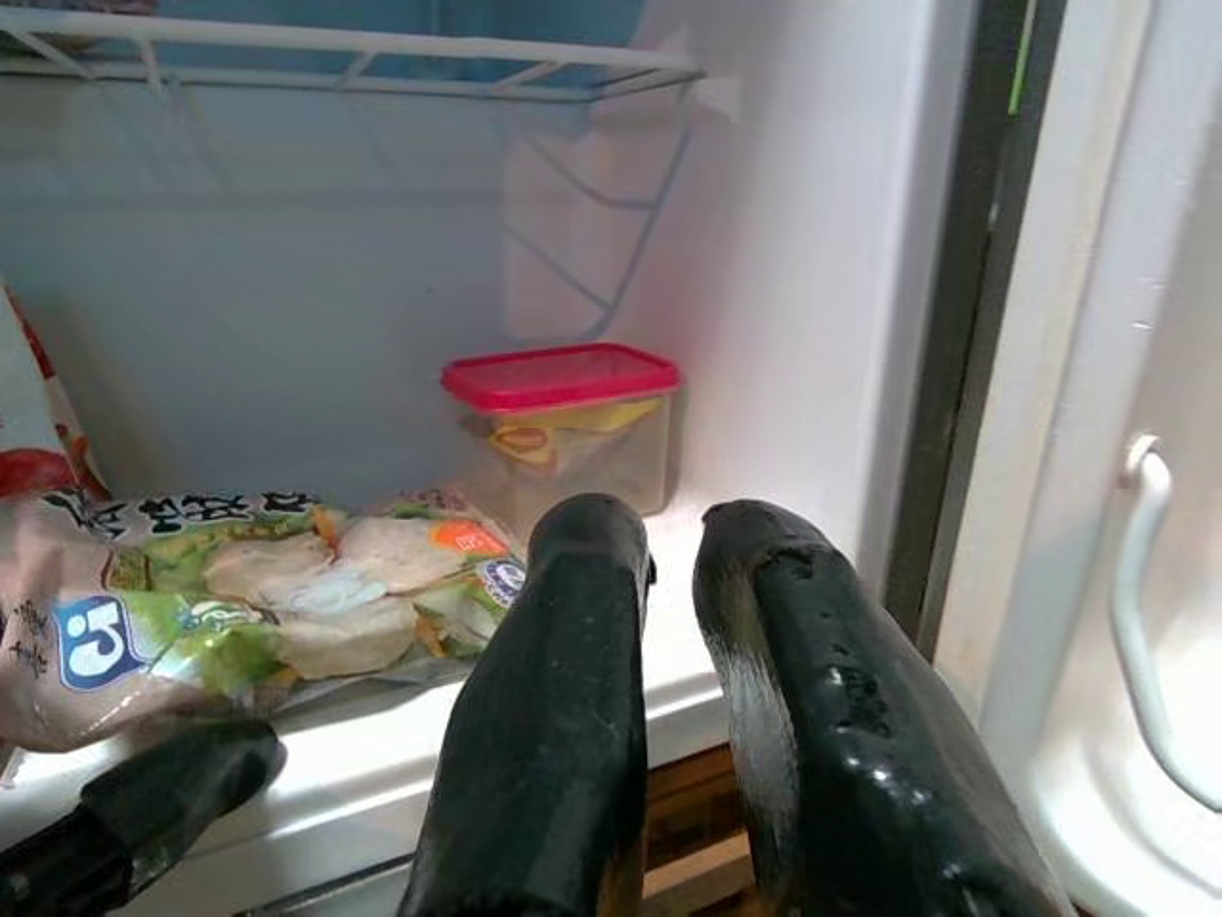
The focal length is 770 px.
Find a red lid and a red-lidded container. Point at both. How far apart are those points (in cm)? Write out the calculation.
Red lid: at (537, 381), depth ≈ 34.0 cm
Red-lidded container: at (566, 421), depth ≈ 34.6 cm
Gap in the image plane ≈ 2.1 cm
Depth gap = 34.6 - 34.0 = 0.6 cm
Straight-line distance = √(gap in the image plane² + depth gap²) = √(2.1² + 0.6²) = 2.2 cm
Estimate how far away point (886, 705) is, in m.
0.060
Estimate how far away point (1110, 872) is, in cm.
14.5
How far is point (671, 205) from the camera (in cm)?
32.7
